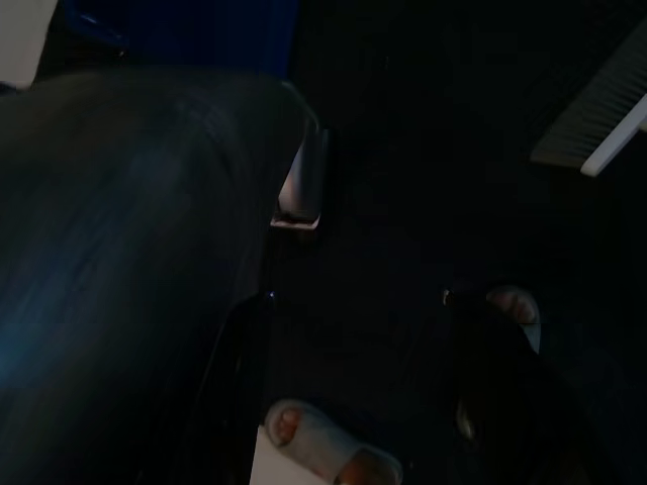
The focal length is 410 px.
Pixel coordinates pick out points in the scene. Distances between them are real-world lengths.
I'd like to know the distance between pixel <412, 127> and pixel <336, 429>.
The direct distance between pixel <412, 127> and pixel <336, 429> works out to 56.3 cm.
Say how far pixel <37, 427> is from pixel <406, 68>.
Straight-line distance, pixel <37, 427> to pixel <406, 68>: 67.1 cm.
Can you see whether pixel <430, 117> or pixel <37, 427> is farther from the camera?
When pixel <430, 117> and pixel <37, 427> are compared by camera distance, the farther is pixel <430, 117>.
Estimate how far from the lens pixel <359, 432> is.
Pixel <359, 432> is at a depth of 78.4 cm.
Let me check the distance from pixel <359, 432> to pixel <594, 142>.
The 3D distance between pixel <359, 432> and pixel <594, 142> comes to 64.6 cm.
How far does the camera sit from pixel <336, 429>?
The z-distance from the camera to pixel <336, 429> is 78.3 cm.
What's the distance from my viewpoint to pixel <594, 142>?
The distance from the camera to pixel <594, 142> is 65.8 cm.
What's the z-distance of pixel <412, 127> from the camera?
From the viewpoint of this photo, pixel <412, 127> is 66.7 cm away.
